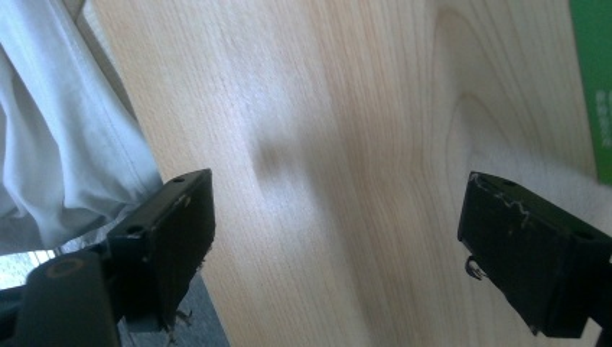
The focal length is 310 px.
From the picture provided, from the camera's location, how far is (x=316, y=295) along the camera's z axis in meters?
0.143

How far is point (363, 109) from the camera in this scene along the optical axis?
120 millimetres

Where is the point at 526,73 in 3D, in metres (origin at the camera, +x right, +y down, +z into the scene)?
(0.078, -0.035, 0.110)

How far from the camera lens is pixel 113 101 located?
17.3 cm

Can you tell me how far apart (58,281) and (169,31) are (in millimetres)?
101

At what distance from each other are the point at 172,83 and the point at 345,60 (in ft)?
0.230

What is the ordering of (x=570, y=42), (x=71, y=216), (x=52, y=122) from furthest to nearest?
(x=71, y=216) > (x=52, y=122) > (x=570, y=42)

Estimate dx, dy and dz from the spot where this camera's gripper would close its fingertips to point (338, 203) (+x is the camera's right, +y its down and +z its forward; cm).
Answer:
(0.5, 0.6, 1.8)

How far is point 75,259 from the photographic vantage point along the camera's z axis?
0.062 metres

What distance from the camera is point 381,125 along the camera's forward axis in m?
0.121

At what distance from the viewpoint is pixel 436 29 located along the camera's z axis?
0.362 ft

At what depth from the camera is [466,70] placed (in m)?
0.112

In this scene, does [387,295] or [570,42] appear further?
[387,295]

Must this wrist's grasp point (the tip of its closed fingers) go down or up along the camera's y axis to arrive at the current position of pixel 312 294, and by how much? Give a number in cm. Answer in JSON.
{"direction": "down", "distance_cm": 4.9}

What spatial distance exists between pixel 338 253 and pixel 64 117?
16.1 centimetres

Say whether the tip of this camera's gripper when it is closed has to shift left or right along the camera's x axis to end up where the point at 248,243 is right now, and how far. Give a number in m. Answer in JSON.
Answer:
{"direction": "left", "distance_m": 0.034}

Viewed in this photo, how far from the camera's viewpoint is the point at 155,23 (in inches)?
4.81

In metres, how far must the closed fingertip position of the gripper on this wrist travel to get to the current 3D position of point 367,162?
0.023

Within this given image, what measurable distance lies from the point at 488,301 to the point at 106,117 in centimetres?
21.3

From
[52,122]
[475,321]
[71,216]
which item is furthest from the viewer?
[71,216]

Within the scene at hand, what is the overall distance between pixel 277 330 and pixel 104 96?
0.501 feet

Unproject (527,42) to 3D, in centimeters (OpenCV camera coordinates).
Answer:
(7.7, -4.5, 10.8)

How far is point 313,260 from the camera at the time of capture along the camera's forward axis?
139mm

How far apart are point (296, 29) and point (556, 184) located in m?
0.114

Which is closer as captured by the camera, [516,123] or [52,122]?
[516,123]

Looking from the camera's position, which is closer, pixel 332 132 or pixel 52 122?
pixel 332 132

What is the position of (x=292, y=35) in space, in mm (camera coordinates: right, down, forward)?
(-5, -51, 117)
